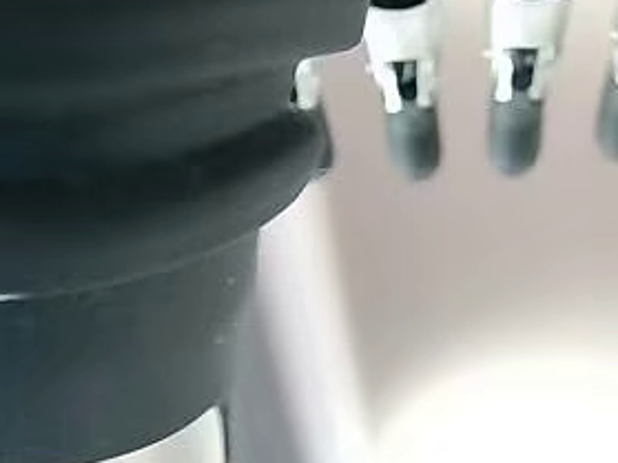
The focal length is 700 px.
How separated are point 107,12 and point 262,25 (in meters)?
0.012

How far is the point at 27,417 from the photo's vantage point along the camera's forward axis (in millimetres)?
77

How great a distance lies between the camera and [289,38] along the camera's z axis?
65mm

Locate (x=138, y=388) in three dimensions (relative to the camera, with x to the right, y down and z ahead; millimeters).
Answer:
(-18, 17, 77)

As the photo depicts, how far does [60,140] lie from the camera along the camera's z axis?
5.7 centimetres

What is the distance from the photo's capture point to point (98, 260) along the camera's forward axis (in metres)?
0.059

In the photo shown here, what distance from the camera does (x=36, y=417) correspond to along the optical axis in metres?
0.072

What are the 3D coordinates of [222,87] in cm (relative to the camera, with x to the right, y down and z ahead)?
(-0.7, -1.1, 6.2)

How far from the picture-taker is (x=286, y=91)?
0.243ft

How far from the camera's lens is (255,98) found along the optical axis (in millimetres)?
66

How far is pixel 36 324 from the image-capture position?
7.2cm

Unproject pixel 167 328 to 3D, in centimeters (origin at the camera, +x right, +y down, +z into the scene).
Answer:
(-1.4, 1.0, 7.5)

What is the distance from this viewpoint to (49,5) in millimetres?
51
